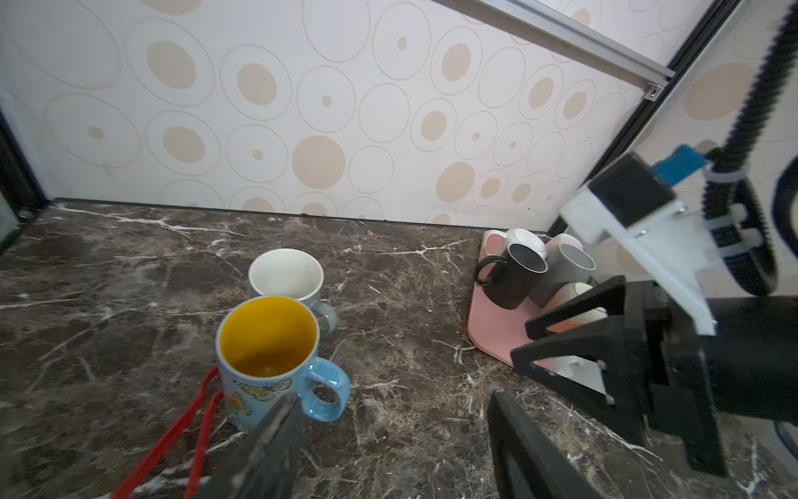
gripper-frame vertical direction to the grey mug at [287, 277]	Down.
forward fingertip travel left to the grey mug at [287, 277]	24.8 centimetres.
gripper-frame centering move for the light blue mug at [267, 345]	Left 13.8 centimetres, then down 13.8 centimetres.
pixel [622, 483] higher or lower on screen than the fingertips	Lower.
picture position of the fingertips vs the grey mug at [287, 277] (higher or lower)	Lower.
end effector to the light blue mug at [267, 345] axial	17.0 centimetres.
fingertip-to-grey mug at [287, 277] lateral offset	Left 13.6 centimetres.
